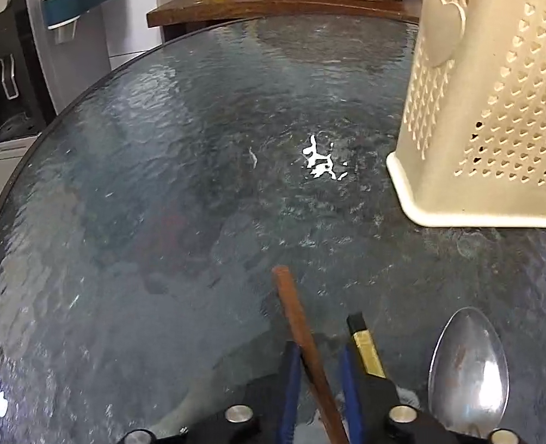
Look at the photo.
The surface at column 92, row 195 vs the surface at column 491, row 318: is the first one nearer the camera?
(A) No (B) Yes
A
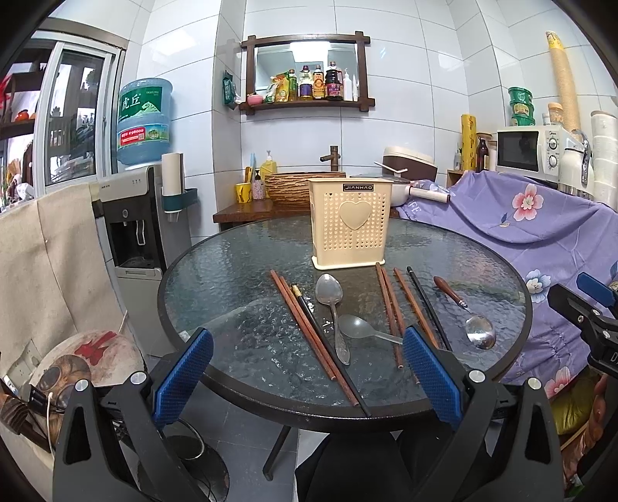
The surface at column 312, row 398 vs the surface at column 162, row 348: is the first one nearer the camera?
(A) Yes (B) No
A
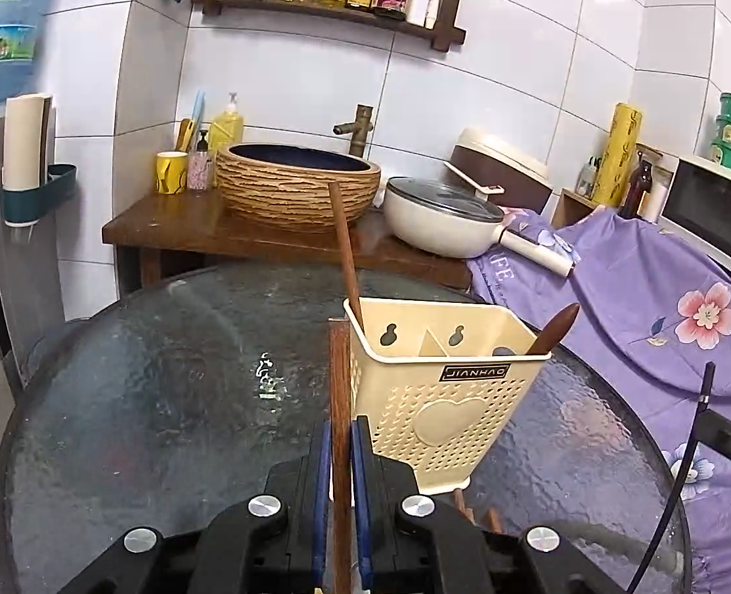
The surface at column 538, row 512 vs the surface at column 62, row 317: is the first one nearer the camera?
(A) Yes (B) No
A
